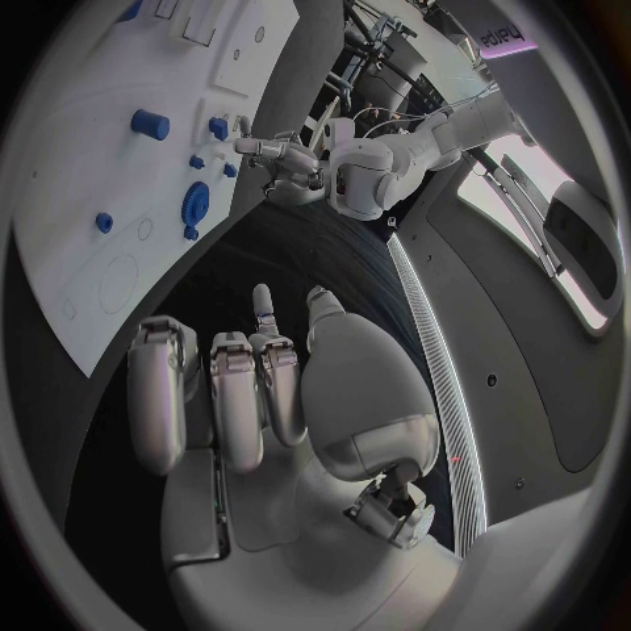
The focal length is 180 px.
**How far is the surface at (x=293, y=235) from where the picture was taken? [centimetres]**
~129.8 centimetres

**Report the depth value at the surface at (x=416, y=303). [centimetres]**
~189.1 centimetres

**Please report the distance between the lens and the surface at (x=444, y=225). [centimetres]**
~183.7 centimetres

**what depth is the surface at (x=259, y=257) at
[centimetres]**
~95.9 centimetres

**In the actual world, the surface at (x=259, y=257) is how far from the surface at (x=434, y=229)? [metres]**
~2.387 metres

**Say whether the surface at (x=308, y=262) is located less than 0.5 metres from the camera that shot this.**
no

